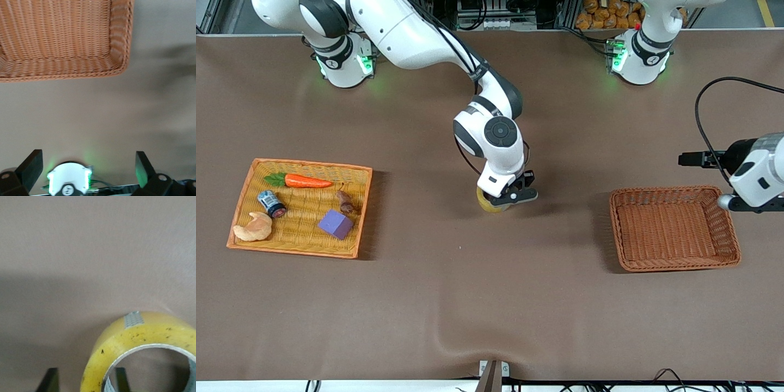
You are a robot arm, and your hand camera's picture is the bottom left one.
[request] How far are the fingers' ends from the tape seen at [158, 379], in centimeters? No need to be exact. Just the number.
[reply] 7
